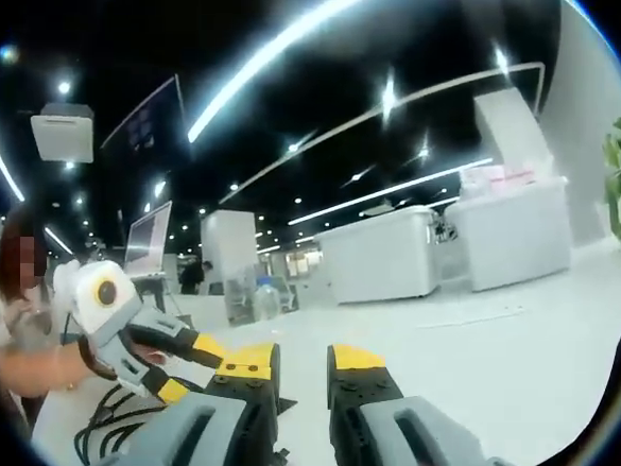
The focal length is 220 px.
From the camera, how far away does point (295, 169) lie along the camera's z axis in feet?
13.85

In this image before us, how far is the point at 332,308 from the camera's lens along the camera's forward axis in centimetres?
76.7

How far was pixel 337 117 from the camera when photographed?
288.6 centimetres

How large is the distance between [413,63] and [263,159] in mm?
2811

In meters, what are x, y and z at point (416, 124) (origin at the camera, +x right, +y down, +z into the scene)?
(1.703, -1.747, 3.028)

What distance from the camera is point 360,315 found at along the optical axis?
1.894ft

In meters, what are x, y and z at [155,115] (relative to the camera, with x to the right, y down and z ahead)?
(-0.555, -0.427, 0.583)

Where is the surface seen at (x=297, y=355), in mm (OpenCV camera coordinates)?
(-22, 210, 346)

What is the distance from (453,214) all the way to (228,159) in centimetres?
370.8

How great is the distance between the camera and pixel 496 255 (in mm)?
432

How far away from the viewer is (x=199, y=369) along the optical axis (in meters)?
0.28

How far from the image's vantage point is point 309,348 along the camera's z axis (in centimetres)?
37.3

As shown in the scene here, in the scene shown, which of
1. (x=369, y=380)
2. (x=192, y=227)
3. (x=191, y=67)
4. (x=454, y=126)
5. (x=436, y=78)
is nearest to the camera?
(x=369, y=380)

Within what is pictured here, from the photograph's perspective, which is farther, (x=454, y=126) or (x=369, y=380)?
(x=454, y=126)

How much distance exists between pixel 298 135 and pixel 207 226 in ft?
9.59

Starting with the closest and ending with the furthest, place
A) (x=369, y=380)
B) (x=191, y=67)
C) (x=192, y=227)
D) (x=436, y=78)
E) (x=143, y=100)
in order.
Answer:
(x=369, y=380), (x=143, y=100), (x=191, y=67), (x=436, y=78), (x=192, y=227)

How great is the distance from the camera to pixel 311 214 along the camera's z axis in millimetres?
5169

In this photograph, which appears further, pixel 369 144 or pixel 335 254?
pixel 369 144

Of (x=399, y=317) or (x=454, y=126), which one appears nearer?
(x=399, y=317)

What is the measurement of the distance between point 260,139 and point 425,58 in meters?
2.60

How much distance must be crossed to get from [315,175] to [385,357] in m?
4.44

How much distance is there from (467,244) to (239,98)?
284.1 centimetres

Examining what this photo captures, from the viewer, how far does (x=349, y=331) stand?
1.459ft
